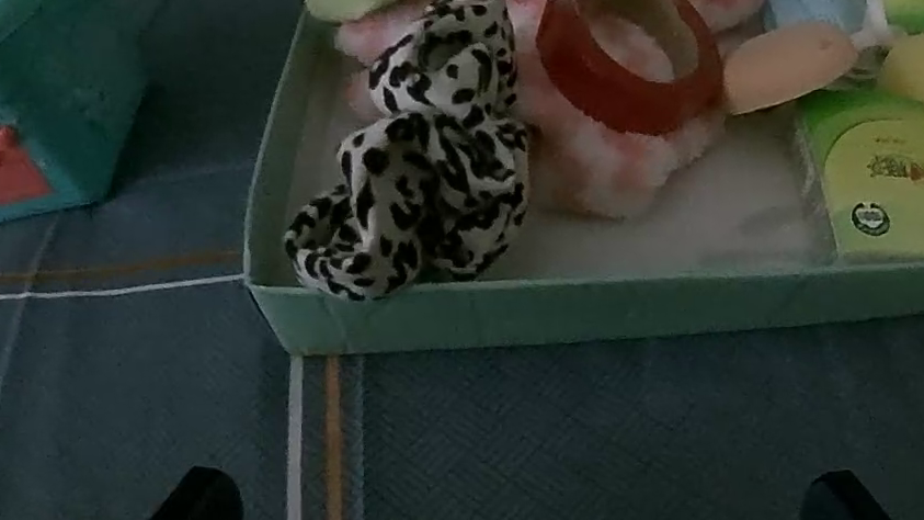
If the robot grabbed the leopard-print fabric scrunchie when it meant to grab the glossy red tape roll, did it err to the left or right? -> Left
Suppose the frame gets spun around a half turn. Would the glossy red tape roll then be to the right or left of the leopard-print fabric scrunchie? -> Left
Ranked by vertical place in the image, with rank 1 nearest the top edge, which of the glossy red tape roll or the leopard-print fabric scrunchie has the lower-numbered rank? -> The glossy red tape roll
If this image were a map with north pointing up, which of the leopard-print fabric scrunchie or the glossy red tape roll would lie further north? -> The glossy red tape roll
